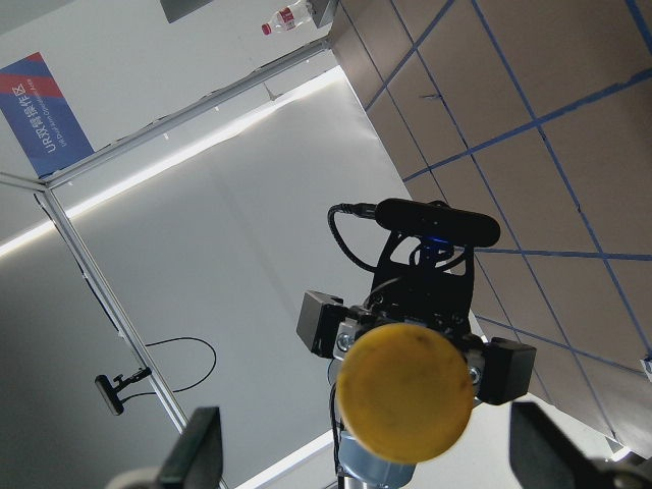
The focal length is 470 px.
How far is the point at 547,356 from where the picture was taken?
3.745 ft

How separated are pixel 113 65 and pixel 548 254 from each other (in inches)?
94.18

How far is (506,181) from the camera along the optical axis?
0.907 meters

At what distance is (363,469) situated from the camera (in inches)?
17.25

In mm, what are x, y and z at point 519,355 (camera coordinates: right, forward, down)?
(100, 248, 58)

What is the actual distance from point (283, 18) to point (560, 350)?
1172 mm

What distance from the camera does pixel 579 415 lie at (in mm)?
1148

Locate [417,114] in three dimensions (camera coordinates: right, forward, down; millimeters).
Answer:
(209, 1113, -305)

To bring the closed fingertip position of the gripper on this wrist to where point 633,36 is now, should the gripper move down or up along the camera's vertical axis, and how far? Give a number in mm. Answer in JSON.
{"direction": "up", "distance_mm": 286}

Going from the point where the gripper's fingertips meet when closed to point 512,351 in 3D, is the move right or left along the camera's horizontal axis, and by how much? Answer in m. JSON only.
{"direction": "right", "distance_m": 0.083}

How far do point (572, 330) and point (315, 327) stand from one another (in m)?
0.902

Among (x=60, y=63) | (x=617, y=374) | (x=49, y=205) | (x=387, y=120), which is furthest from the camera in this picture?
(x=60, y=63)

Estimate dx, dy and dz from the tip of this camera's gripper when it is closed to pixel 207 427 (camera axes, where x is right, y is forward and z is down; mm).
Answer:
(-45, -28, -7)

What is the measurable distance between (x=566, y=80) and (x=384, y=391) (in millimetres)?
642

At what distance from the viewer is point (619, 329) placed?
0.818 meters

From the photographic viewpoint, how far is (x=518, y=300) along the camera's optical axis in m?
1.131

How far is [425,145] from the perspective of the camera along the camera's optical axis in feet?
3.801

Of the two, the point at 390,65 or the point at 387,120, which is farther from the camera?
the point at 387,120

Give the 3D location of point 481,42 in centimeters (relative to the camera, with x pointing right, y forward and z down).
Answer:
(24.5, 75.8, -32.4)

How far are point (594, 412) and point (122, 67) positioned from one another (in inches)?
100.22

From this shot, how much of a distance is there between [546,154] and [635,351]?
0.376 meters

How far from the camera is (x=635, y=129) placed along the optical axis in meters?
0.575

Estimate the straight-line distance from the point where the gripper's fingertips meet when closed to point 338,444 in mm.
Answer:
387

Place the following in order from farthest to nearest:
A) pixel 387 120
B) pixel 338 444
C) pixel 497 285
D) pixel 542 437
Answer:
1. pixel 387 120
2. pixel 497 285
3. pixel 338 444
4. pixel 542 437

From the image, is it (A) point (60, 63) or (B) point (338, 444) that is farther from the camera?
(A) point (60, 63)

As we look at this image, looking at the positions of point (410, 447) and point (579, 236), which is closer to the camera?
point (410, 447)

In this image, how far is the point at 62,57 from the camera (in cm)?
244.4
